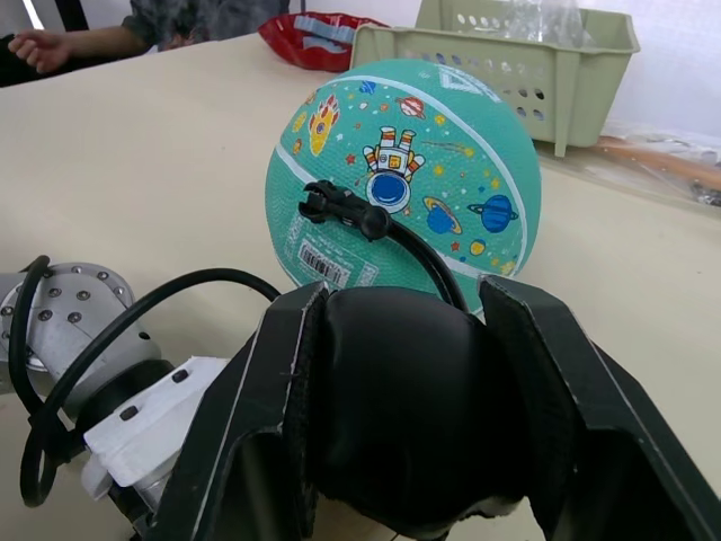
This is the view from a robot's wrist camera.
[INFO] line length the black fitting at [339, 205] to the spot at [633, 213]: 35.1 cm
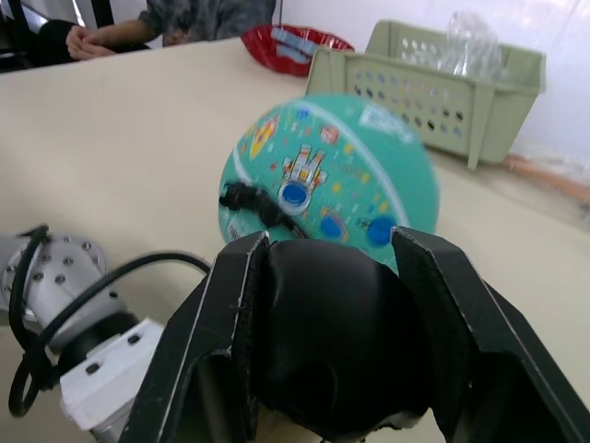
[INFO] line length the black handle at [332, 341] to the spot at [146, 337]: 14.3 cm
